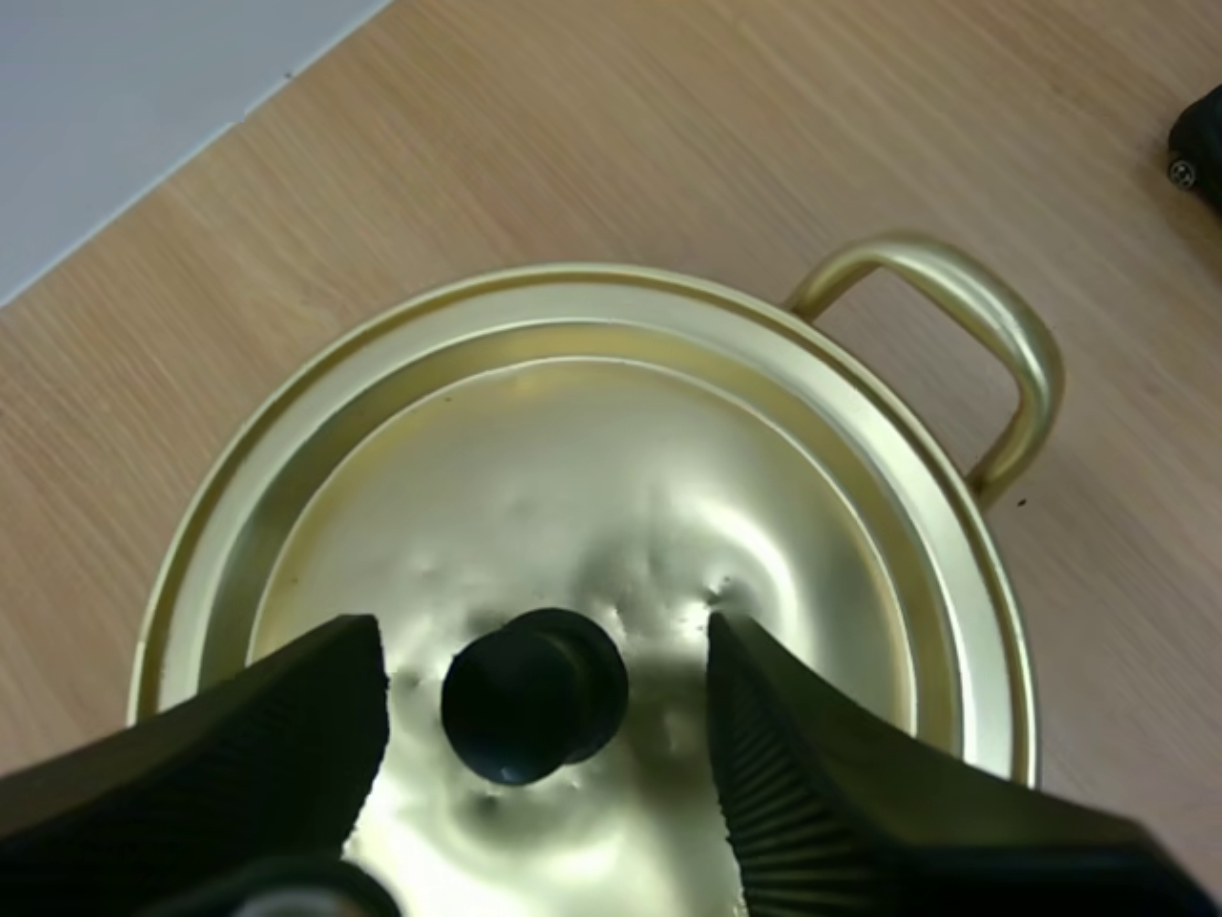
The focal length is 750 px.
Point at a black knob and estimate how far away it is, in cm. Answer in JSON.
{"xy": [535, 690], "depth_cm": 11.6}
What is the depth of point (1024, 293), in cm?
21.9
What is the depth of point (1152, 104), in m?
0.23
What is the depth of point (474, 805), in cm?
14.0
